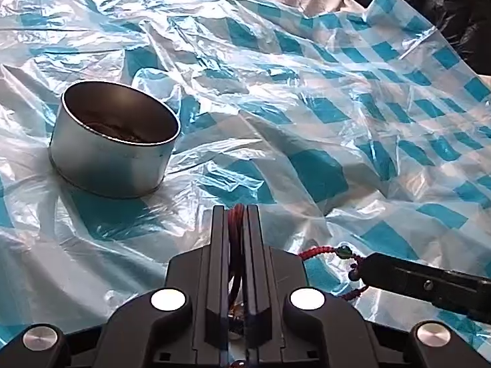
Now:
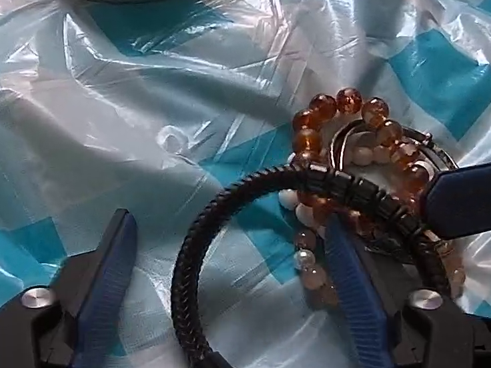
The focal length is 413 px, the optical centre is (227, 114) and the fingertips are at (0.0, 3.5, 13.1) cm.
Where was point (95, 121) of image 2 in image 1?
[68, 276]
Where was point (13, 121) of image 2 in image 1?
[21, 262]
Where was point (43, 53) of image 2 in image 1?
[41, 221]
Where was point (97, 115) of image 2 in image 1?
[70, 272]
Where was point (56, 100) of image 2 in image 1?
[48, 257]
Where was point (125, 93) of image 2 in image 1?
[89, 263]
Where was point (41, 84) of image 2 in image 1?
[40, 244]
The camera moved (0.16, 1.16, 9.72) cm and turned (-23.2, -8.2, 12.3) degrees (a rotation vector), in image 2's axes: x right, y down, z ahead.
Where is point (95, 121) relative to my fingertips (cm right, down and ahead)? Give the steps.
Same point in image 1: (68, 276)
Lens distortion: too large to triangulate
Estimated depth ≈ 13.8 cm
Right of the camera ≈ -4.6 cm
Down from the camera ≈ 0.2 cm
Offset = (right, down, depth) − fingertips = (-4.6, 0.2, 13.8) − (0.0, 3.5, 13.1) = (-4.6, -3.3, 0.7) cm
Would the fingertips close on that exact spot? no
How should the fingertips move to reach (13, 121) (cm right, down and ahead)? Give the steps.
Same point in image 1: (21, 262)
Lens distortion: too large to triangulate
Estimated depth ≈ 12.3 cm
Right of the camera ≈ -7.1 cm
Down from the camera ≈ 0.2 cm
Offset = (right, down, depth) − fingertips = (-7.1, 0.2, 12.3) − (0.0, 3.5, 13.1) = (-7.1, -3.3, -0.8) cm
Would the fingertips close on that exact spot? no
